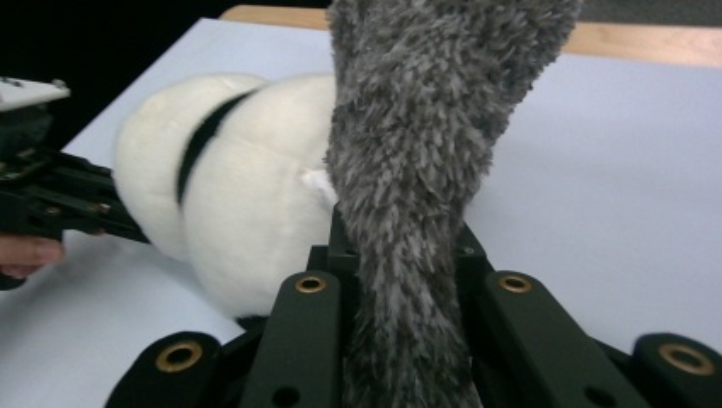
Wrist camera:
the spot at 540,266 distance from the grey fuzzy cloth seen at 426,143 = 18.1 cm.
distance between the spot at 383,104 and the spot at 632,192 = 22.3 cm.
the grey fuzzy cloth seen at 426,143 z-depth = 7.6 cm.
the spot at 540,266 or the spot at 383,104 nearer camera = The spot at 383,104.
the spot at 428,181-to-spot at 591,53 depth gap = 24.5 cm.
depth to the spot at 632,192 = 22.9 cm.
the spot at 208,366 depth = 5.5 cm.
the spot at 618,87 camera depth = 27.4 cm.
